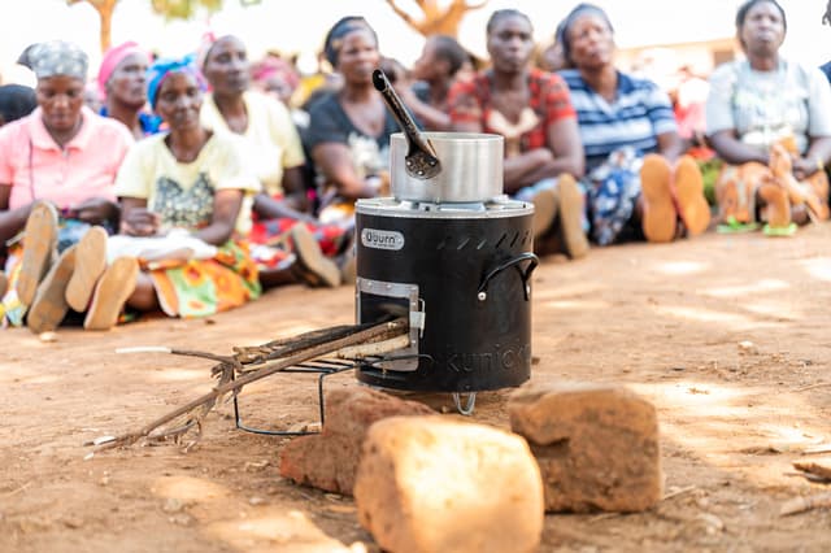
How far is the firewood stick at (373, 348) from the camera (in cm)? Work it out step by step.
Opposite edges: (337, 357), (409, 341)
Physical span ≈ 21.9 cm
Apparent span = √((409 − 337)² + (357 − 341)²) = 74 px
Focal length ≈ 1120 px
Depth = focal length × physical span ÷ apparent span = 1120 × 21.9 ÷ 74 = 331.5 cm
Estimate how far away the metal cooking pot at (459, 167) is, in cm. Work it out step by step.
Opposite edges: (390, 167), (503, 167)
Physical span ≈ 35.5 cm
Apparent span = 503 − 390 = 113 px
Depth = focal length × physical span ÷ apparent span = 1120 × 35.5 ÷ 113 = 351.9 cm
